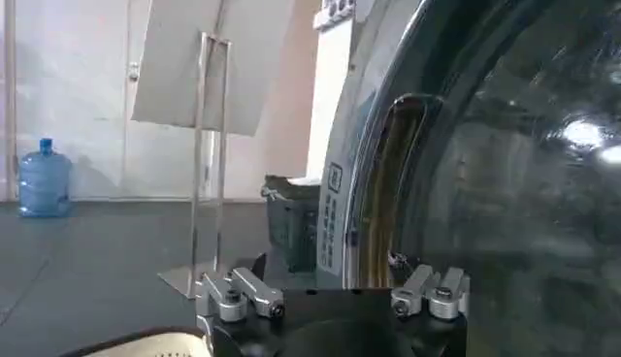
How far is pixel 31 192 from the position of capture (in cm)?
123.0

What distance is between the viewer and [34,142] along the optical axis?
1.377 meters
